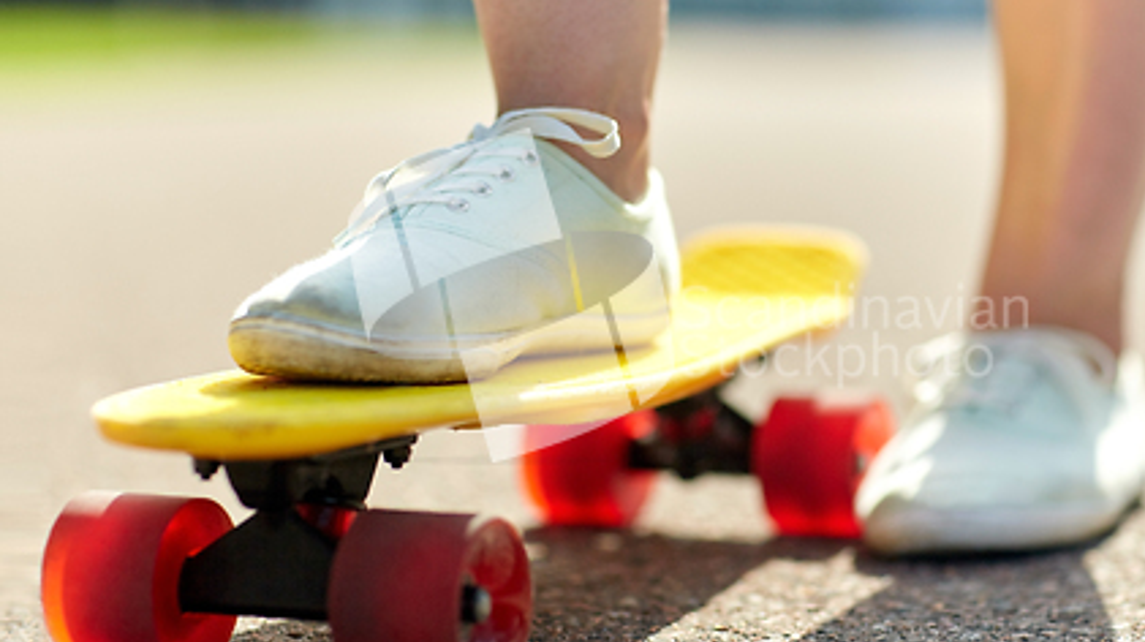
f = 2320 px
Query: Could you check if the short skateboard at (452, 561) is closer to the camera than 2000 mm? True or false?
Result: true
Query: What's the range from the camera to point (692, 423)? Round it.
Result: It's roughly 135 cm from the lens.
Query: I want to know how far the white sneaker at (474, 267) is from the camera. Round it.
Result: 103 cm or so.
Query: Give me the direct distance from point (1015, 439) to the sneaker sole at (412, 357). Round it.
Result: Close to 41 cm.
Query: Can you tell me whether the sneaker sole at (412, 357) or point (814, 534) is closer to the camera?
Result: Closer: the sneaker sole at (412, 357)
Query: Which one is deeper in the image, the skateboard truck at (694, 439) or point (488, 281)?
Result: The skateboard truck at (694, 439) is deeper.
